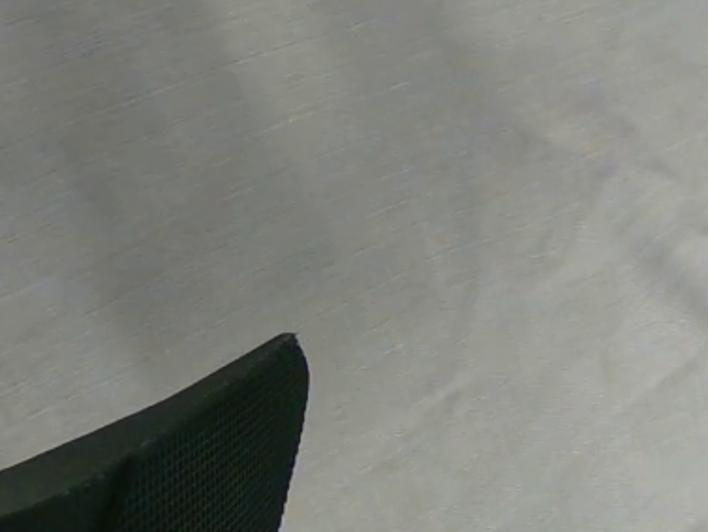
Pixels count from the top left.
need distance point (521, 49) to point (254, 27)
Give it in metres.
About 0.065m, straight-line.

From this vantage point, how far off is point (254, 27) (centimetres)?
Close to 17.5cm.

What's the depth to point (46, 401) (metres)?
Its depth is about 0.183m.

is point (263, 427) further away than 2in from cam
yes

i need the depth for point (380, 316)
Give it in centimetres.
20.5cm.

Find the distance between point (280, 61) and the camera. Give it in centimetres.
Its depth is about 17.9cm.

